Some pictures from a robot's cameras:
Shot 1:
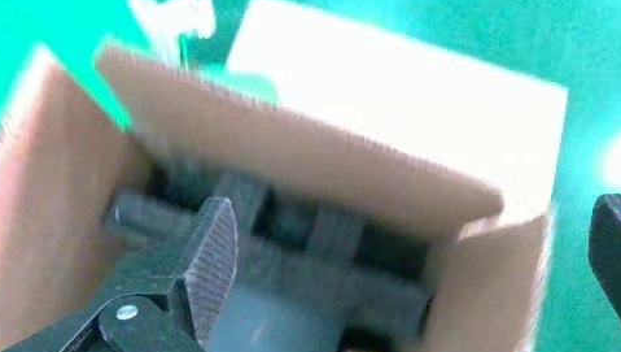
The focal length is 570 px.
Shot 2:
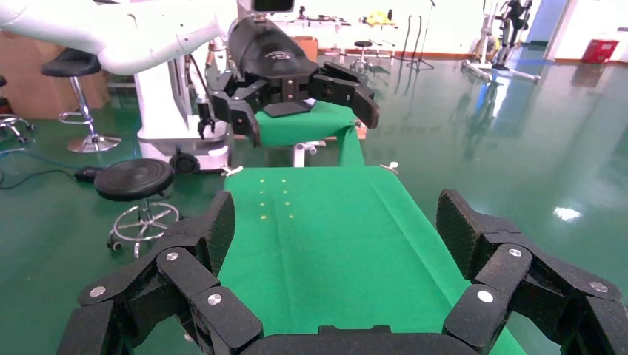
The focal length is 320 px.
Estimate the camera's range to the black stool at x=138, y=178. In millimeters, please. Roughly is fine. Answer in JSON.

{"answer_mm": 1251}

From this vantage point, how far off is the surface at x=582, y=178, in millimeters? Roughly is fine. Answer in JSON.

{"answer_mm": 2267}

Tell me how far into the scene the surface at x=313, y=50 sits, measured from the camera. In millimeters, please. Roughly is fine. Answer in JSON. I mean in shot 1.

{"answer_mm": 488}

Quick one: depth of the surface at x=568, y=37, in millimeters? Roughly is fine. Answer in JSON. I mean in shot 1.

{"answer_mm": 499}

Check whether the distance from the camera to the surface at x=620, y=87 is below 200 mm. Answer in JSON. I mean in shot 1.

{"answer": false}

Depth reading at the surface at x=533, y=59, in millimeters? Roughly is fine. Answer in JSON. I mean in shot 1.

{"answer_mm": 494}

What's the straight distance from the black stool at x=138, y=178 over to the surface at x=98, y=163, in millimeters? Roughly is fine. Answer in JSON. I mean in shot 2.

{"answer_mm": 1114}

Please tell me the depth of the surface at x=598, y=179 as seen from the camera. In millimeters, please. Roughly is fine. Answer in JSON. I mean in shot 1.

{"answer_mm": 478}

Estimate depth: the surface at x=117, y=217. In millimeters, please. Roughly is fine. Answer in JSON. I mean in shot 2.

{"answer_mm": 1636}

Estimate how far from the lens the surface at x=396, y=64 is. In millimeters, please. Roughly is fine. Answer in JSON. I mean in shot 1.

{"answer_mm": 488}

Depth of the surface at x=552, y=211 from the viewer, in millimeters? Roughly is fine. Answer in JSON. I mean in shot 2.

{"answer_mm": 1950}

